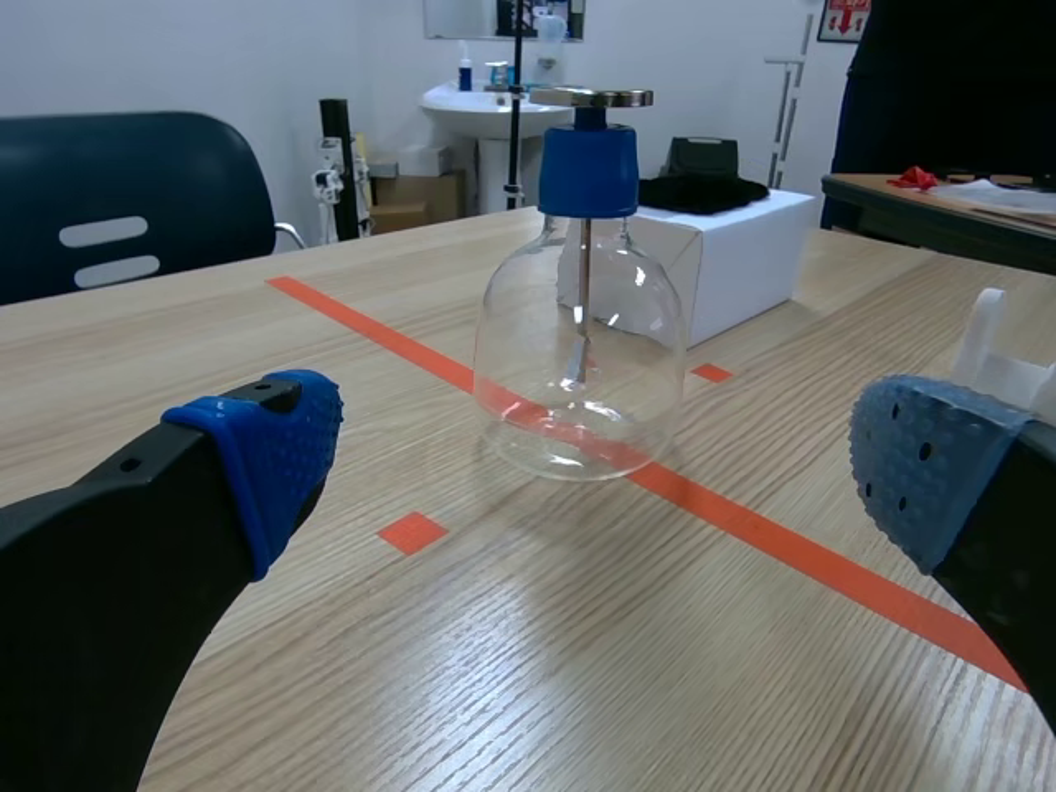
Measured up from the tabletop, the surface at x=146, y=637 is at 4.3 inches.
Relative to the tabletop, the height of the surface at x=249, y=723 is 0.0 inches.
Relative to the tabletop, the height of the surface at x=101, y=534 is 4.8 inches.
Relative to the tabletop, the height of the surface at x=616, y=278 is 3.4 inches.
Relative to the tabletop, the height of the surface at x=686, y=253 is 2.4 inches.
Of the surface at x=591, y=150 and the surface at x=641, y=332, the surface at x=641, y=332 is lower.
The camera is 6.6 inches above the tabletop.
